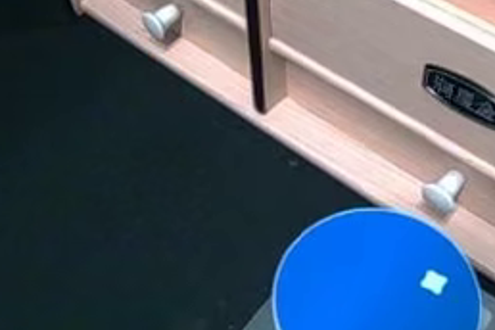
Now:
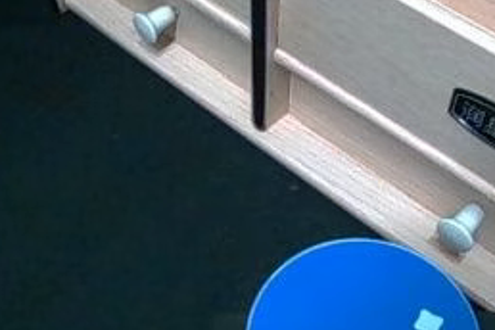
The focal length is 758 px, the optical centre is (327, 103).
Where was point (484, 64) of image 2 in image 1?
[451, 42]
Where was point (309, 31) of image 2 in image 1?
[298, 21]
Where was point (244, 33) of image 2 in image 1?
[241, 26]
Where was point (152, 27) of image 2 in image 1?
[160, 24]
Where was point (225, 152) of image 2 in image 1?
[231, 135]
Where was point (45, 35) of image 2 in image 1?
[63, 37]
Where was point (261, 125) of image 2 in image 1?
[262, 109]
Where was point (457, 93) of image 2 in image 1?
[428, 68]
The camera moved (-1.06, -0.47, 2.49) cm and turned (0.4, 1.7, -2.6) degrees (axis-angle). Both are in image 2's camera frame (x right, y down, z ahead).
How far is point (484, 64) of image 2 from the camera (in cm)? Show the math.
In image 1: (451, 42)
Lens distortion: small
With the camera's turn undone = (451, 42) rotated by (-0.4, -1.7, 2.6) degrees = (430, 53)
Parallax in x = 430 − 484 = -54 px
Pixels from centre = 430 − 327 = 103 px
Depth = (focal length × move right − pixels from centre × move ahead) ÷ parallax = (758 × (-1.06) − 103 × 2.49) ÷ (-54) = (-803.48 − 256.47) ÷ (-54) = -1059.95 ÷ (-54) = 19.6 cm
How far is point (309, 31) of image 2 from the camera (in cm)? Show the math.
In image 1: (298, 21)
Lens distortion: small
With the camera's turn undone = (298, 21) rotated by (-0.4, -1.7, 2.6) degrees = (279, 24)
Parallax in x = 279 − 309 = -30 px
Pixels from centre = 279 − 327 = -48 px
Depth = (focal length × move right − pixels from centre × move ahead) ÷ parallax = (758 × (-1.06) − (-48) × 2.49) ÷ (-30) = (-803.48 − (-119.52)) ÷ (-30) = -683.96 ÷ (-30) = 22.8 cm
